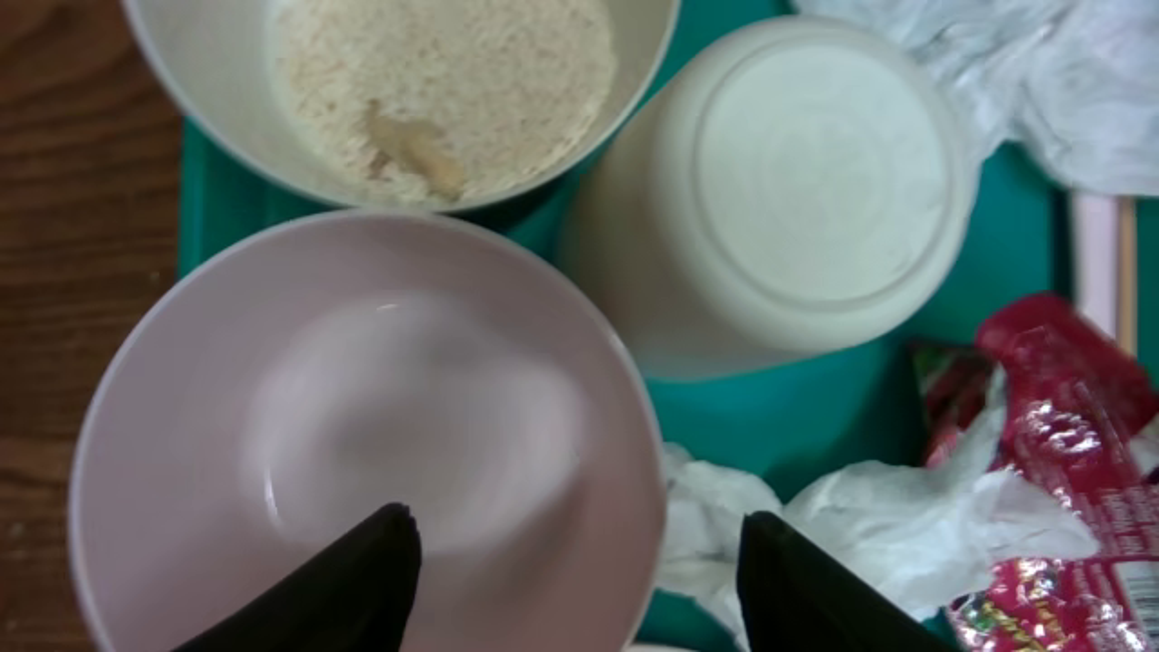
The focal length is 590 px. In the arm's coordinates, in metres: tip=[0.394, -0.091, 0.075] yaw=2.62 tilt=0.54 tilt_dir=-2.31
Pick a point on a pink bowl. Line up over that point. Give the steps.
Pink bowl: pixel (375, 364)
Spot straight below the gripper: (547, 468)
Gap right in the image ≈ -0.046 m
Gap up in the image ≈ 0.028 m
Image right, in the arm's axes = (cos(yaw), sin(yaw)) = (cos(2.62), sin(2.62)) = (-0.867, 0.498)
Image up, in the arm's axes = (-sin(yaw), cos(yaw)) = (-0.498, -0.867)
Move = gap right * image right + gap up * image up = -0.046 * (-0.867, 0.498) + 0.028 * (-0.498, -0.867) = (0.026, -0.047) m
New position = tip + move = (0.394, -0.091) + (0.026, -0.047) = (0.420, -0.138) m
Distance to move = sqrt(0.026^2 + (-0.047)^2) = 0.054 m
Lined up before moving (within 0.02 m)? 0.054 >= 0.02, so no
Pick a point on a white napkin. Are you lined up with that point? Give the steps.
White napkin: pixel (1040, 64)
Spot straight below the gripper: (547, 468)
Gap right in the image ≈ 0.144 m
Gap up in the image ≈ 0.119 m
Image right, in the arm's axes = (cos(yaw), sin(yaw)) = (cos(2.62), sin(2.62)) = (-0.867, 0.498)
Image up, in the arm's axes = (-sin(yaw), cos(yaw)) = (-0.498, -0.867)
Move = gap right * image right + gap up * image up = 0.144 * (-0.867, 0.498) + 0.119 * (-0.498, -0.867) = (-0.184, -0.031) m
New position = tip + move = (0.394, -0.091) + (-0.184, -0.031) = (0.210, -0.122) m
Distance to move = sqrt((-0.184)^2 + (-0.031)^2) = 0.187 m
Lined up (within 0.02 m)? 0.187 >= 0.02, so no
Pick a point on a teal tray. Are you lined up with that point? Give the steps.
Teal tray: pixel (786, 422)
Spot straight below the gripper: (547, 468)
Gap right in the image ≈ 0.076 m
Gap up in the image ≈ 0.011 m
Image right, in the arm's axes = (cos(yaw), sin(yaw)) = (cos(2.62), sin(2.62)) = (-0.867, 0.498)
Image up, in the arm's axes = (-sin(yaw), cos(yaw)) = (-0.498, -0.867)
Move = gap right * image right + gap up * image up = 0.076 * (-0.867, 0.498) + 0.011 * (-0.498, -0.867) = (-0.071, 0.028) m
New position = tip + move = (0.394, -0.091) + (-0.071, 0.028) = (0.323, -0.063) m
Distance to move = sqrt((-0.071)^2 + 0.028^2) = 0.076 m
Lined up (within 0.02 m)? 0.076 >= 0.02, so no
